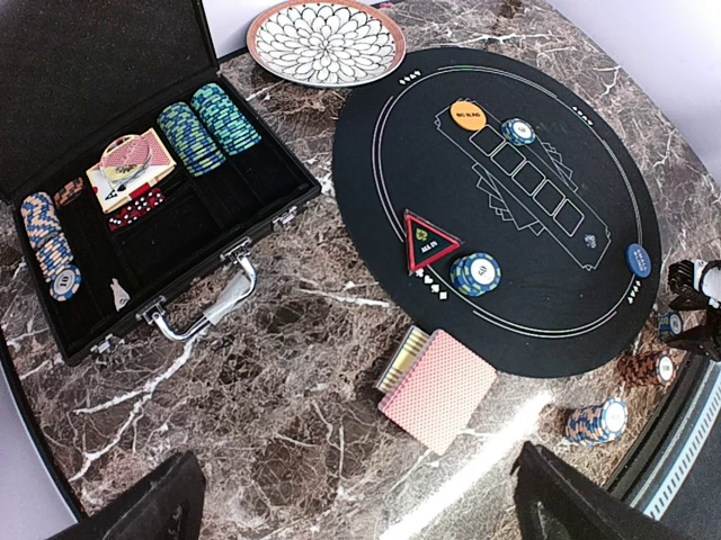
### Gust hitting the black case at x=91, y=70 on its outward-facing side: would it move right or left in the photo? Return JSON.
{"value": "right"}

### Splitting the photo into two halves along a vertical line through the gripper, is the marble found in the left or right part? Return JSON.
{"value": "left"}

